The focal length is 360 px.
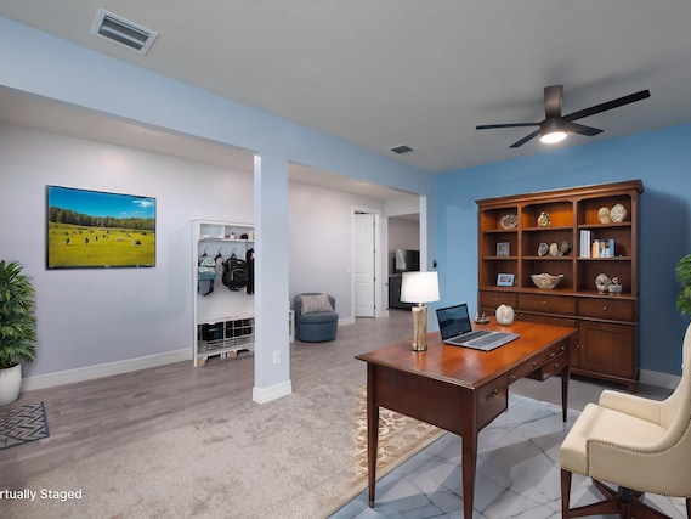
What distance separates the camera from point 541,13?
6.44ft

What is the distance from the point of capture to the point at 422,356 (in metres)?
1.95

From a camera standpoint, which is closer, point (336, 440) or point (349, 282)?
point (336, 440)

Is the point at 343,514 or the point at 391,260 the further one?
the point at 391,260

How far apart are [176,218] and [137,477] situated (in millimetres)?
3242

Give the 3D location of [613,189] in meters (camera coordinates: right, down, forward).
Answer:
(2.65, -0.69, 3.45)

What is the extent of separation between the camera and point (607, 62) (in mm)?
2411

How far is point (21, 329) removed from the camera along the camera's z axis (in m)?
3.32

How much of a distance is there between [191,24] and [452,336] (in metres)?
2.48

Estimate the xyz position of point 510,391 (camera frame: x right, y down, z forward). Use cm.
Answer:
(161, 129, 345)

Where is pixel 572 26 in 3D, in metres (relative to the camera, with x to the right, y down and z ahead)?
(1.33, -1.36, 2.05)

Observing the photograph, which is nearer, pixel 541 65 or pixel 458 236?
pixel 541 65

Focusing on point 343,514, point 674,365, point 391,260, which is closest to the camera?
point 343,514

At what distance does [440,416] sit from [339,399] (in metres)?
1.83

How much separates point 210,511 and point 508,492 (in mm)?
1618

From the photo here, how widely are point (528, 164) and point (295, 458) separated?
14.2 feet

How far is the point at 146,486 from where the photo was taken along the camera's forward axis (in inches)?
83.6

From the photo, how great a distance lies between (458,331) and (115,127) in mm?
3718

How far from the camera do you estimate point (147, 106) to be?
2.70 metres

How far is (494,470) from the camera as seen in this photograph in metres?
2.20

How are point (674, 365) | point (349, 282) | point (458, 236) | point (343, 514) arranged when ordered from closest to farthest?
1. point (343, 514)
2. point (674, 365)
3. point (458, 236)
4. point (349, 282)

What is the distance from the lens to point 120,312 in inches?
169

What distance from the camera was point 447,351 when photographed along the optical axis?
204 centimetres
